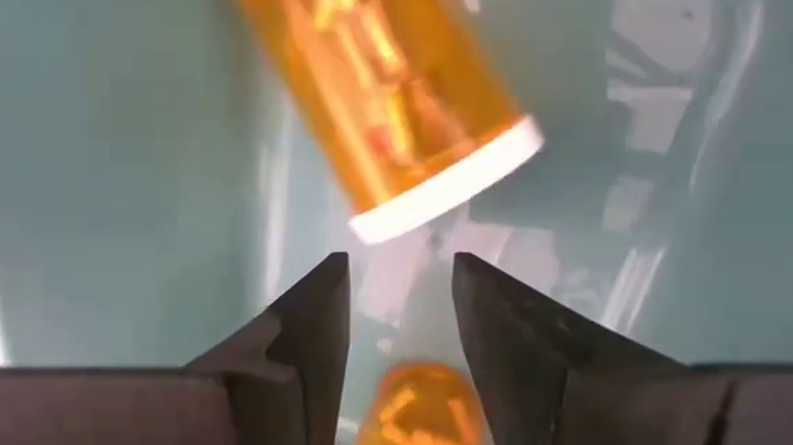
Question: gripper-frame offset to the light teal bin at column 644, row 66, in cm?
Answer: Right: 5.3 centimetres, then up: 4.8 centimetres, then forward: 0.9 centimetres

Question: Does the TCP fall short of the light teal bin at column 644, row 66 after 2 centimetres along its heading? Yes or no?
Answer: No

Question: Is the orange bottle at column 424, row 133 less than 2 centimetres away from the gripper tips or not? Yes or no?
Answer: No

